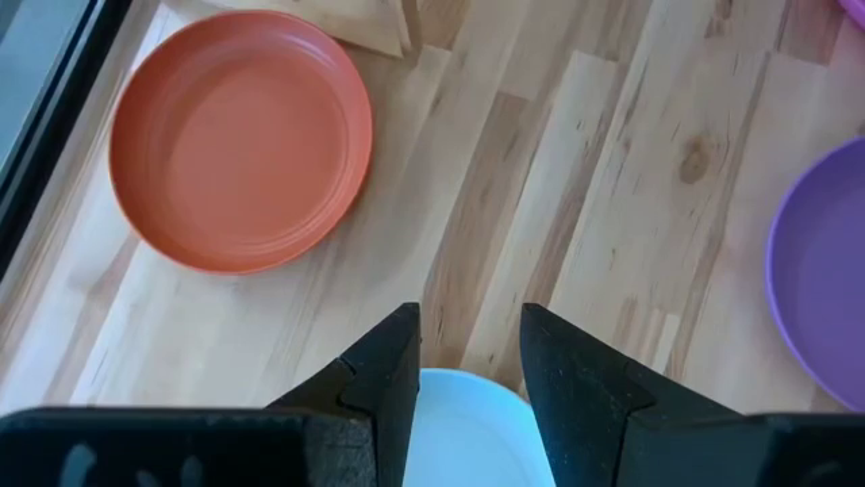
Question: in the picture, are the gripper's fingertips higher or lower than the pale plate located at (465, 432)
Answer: Higher.

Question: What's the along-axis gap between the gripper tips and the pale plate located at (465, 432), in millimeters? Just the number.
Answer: 145

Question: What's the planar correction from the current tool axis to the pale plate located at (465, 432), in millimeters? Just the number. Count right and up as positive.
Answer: 10, -169

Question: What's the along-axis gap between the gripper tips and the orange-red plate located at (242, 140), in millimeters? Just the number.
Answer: 249

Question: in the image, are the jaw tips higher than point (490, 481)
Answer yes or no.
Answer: Yes.

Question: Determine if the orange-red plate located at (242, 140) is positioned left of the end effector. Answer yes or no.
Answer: Yes.

